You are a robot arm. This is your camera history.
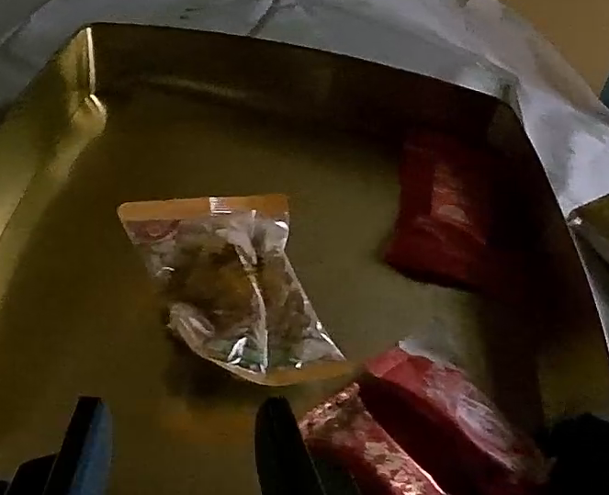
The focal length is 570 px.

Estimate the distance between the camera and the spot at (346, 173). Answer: 336 millimetres
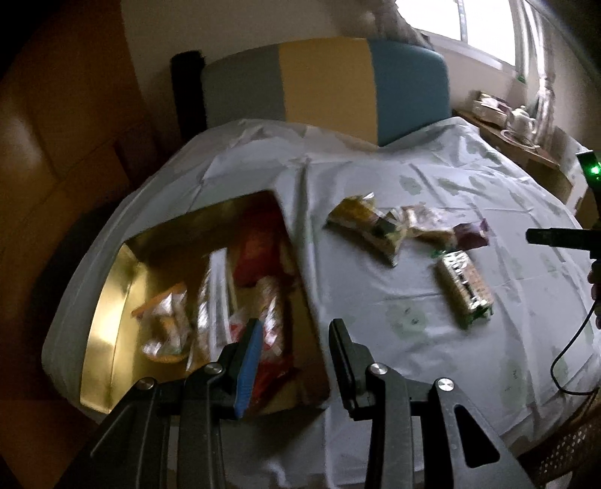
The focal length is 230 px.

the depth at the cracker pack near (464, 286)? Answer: 218 millimetres
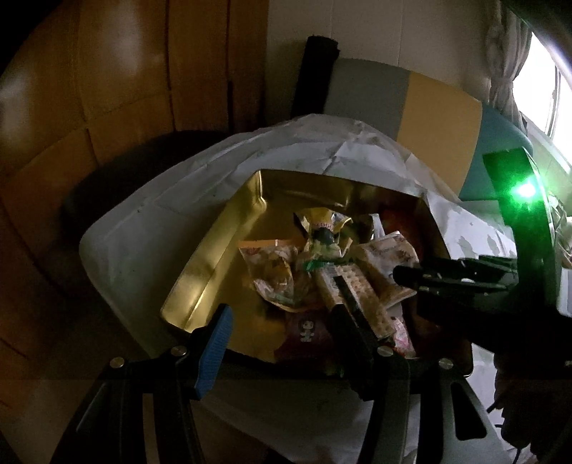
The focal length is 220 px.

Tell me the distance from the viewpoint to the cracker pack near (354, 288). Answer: 192 millimetres
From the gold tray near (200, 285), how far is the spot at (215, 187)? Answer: 222 millimetres
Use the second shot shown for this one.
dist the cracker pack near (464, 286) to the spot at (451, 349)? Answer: 77 millimetres
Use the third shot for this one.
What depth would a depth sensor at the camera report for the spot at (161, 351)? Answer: 183 millimetres
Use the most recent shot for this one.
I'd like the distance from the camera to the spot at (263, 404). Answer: 157 millimetres
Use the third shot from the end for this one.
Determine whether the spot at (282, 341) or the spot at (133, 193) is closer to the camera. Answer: the spot at (282, 341)
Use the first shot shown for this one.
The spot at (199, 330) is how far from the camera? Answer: 206 millimetres
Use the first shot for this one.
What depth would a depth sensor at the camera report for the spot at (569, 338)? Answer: 246 millimetres
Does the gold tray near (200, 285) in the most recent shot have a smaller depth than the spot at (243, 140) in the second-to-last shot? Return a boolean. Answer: true
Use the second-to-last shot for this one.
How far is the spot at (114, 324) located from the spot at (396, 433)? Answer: 355 millimetres
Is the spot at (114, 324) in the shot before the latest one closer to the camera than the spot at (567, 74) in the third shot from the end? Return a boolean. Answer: true
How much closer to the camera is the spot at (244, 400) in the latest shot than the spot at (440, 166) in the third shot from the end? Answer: 172 millimetres
